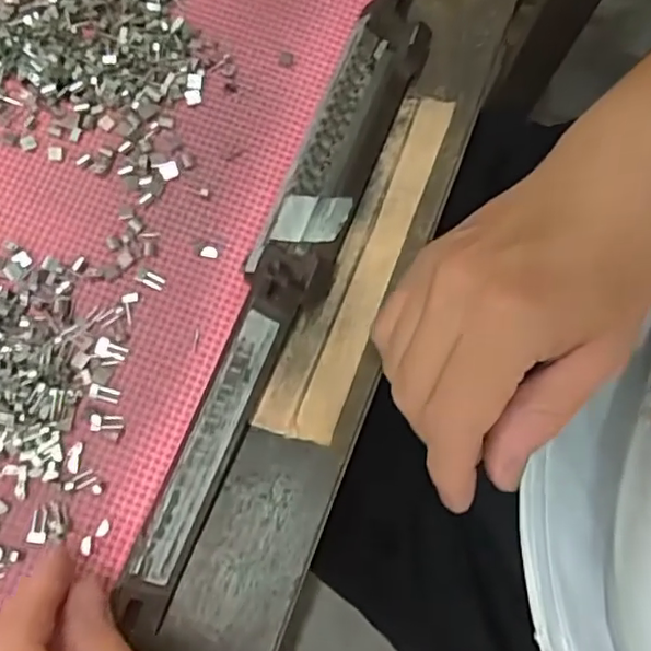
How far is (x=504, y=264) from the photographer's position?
0.687ft

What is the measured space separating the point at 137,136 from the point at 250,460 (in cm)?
15.4

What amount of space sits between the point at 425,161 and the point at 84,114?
16.0 centimetres

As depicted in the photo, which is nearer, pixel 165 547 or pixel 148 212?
pixel 165 547

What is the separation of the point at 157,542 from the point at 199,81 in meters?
0.205

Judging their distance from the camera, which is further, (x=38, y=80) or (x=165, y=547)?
(x=38, y=80)

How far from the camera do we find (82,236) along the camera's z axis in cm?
28.5

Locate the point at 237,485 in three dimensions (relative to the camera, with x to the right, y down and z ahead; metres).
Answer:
(-0.037, 0.067, 0.275)

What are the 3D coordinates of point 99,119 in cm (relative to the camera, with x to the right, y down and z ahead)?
(-10.4, -9.4, 29.7)

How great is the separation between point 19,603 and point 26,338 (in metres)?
0.111

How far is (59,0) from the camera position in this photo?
0.312 meters

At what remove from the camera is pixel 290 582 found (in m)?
0.265

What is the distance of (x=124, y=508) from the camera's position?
0.256 metres

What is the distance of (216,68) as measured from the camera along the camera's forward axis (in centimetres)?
30.8

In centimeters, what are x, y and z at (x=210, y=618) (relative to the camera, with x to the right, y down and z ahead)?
(-4.6, 11.8, 26.3)

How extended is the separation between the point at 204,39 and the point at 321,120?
0.074m

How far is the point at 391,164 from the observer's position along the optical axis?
313mm

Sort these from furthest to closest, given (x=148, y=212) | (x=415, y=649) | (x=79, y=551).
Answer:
(x=415, y=649), (x=148, y=212), (x=79, y=551)

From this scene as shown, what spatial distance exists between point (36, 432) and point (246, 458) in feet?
0.279

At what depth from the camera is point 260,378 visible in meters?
0.270

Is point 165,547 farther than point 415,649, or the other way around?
point 415,649

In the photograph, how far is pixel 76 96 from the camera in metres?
0.299

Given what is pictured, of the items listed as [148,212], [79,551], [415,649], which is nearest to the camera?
[79,551]
